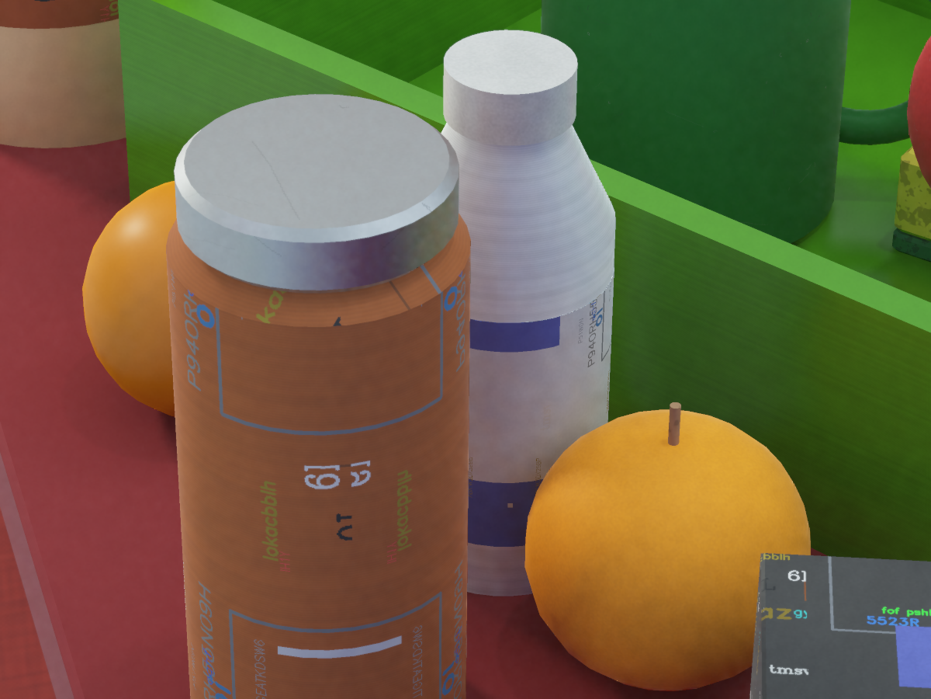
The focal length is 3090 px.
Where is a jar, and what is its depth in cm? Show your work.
Pixel: (322, 402)
Opposite edges: (174, 396), (468, 396)
Size in pixels = 468 - 174 = 294 px
Real size ≈ 6.1 cm
Distance = focal length × real size / size in pixels = 3090 × 6.1 / 294 = 64.1 cm
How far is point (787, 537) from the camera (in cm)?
68.9
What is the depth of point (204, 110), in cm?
84.2
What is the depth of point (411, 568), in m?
0.651
